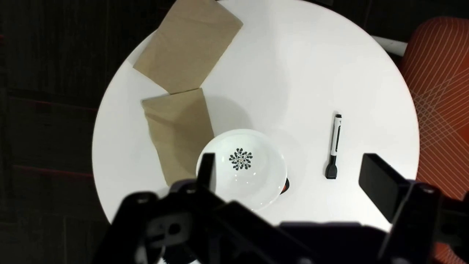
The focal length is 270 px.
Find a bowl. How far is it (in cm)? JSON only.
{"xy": [249, 175], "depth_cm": 49.0}
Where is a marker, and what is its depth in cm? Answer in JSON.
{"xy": [334, 146], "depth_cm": 48.5}
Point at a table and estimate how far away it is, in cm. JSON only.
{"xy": [311, 69], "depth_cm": 45.0}
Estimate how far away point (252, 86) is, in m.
0.454
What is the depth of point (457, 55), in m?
0.717
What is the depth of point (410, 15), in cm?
111.6
